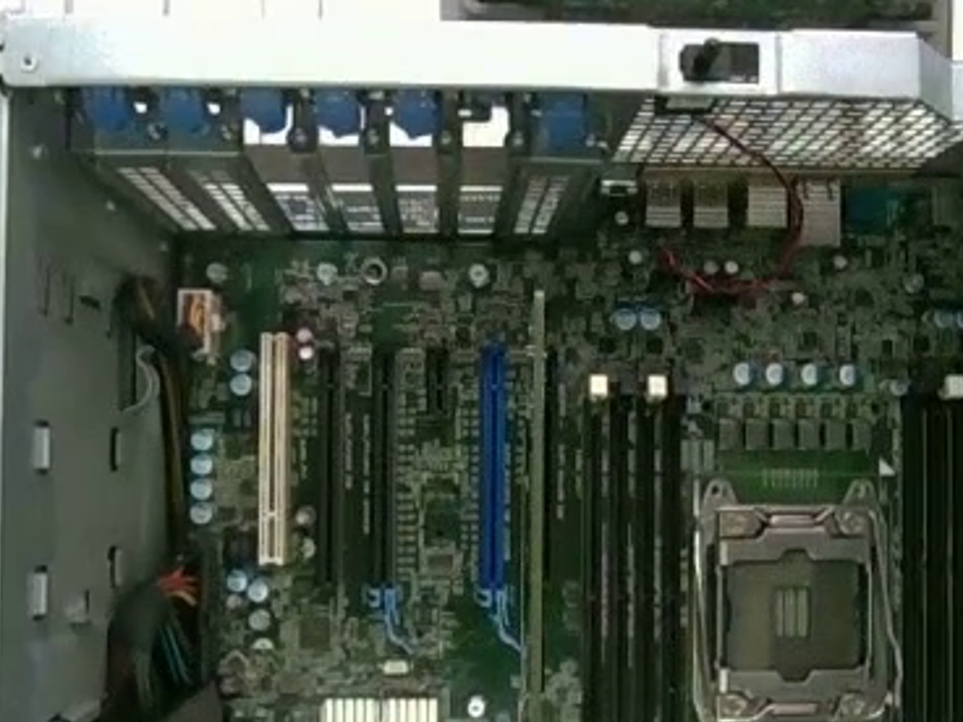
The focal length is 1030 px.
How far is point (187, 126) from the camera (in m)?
0.28
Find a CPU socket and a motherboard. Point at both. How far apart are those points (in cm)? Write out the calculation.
CPU socket: at (794, 647), depth ≈ 39.4 cm
Motherboard: at (626, 508), depth ≈ 39.4 cm
Difference across the image ≈ 8.4 cm
Depth difference = 39.4 - 39.4 = 0.0 cm
Total distance = sqrt(difference across the image^2 + depth difference^2) = sqrt(8.4^2 + 0.0^2) = 8.4 cm
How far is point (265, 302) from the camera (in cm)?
39.4
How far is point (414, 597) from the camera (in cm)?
39.2
